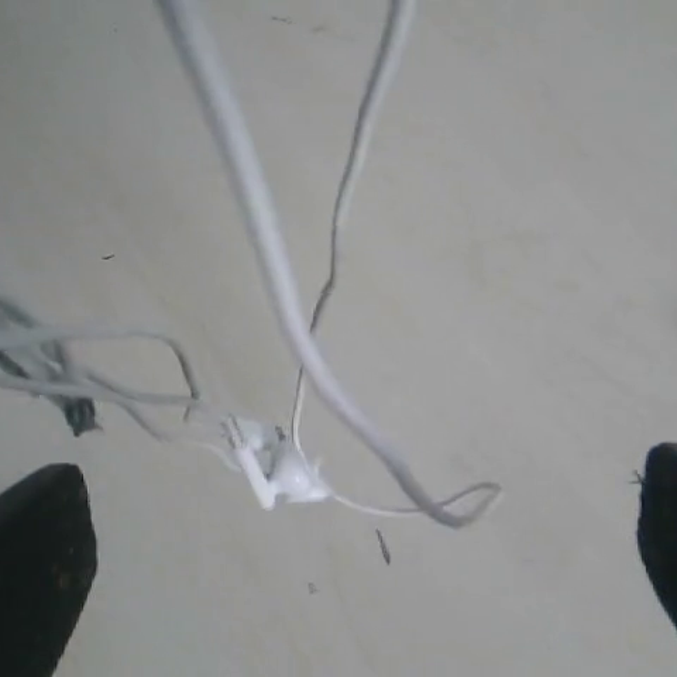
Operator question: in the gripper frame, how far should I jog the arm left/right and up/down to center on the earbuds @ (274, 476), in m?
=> It's 0.034 m left and 0.100 m down.
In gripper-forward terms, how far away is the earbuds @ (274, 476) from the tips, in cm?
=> Still 15.9 cm.
